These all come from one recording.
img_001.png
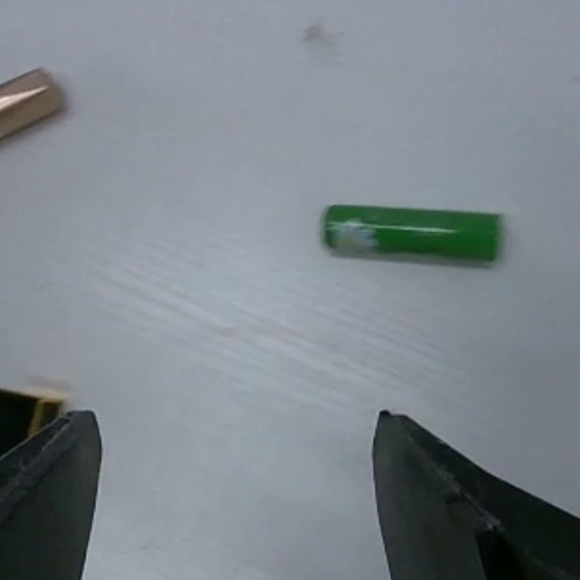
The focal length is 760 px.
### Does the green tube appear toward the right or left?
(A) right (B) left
(A) right

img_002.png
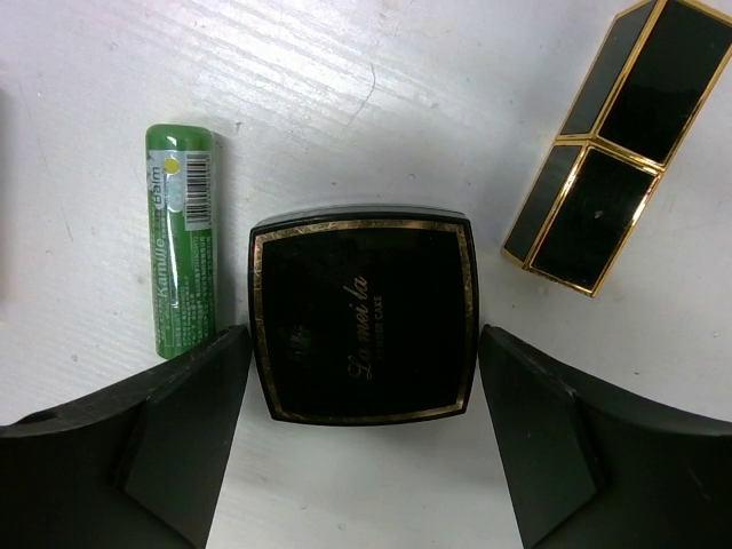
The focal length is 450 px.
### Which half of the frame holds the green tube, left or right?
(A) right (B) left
(B) left

